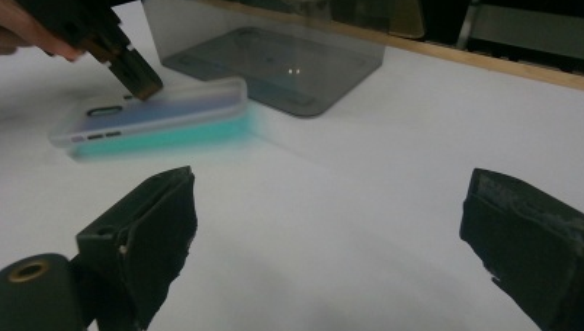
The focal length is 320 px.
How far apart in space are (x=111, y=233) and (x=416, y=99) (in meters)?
0.303

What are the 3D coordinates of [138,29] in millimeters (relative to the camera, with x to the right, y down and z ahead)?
(-230, -204, 474)

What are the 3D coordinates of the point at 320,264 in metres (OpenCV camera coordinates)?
(0.016, 0.055, 0.175)

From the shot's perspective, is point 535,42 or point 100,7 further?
point 535,42

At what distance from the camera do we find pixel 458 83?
333 mm

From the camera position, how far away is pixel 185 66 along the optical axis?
0.342m

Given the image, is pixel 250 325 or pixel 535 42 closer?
pixel 250 325

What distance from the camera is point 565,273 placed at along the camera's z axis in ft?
0.195

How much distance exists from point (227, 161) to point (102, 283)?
182 mm

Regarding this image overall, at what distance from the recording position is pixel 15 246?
0.188 m

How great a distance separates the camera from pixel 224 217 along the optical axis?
0.202 m

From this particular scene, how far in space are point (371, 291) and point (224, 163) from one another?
138 mm

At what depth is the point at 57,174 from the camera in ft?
0.770

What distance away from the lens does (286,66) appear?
25.8 centimetres

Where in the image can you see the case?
(163, 116)

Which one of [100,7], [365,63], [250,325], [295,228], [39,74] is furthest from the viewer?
[39,74]

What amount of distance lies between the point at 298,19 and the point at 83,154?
0.645 feet

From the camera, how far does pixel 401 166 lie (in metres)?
0.235
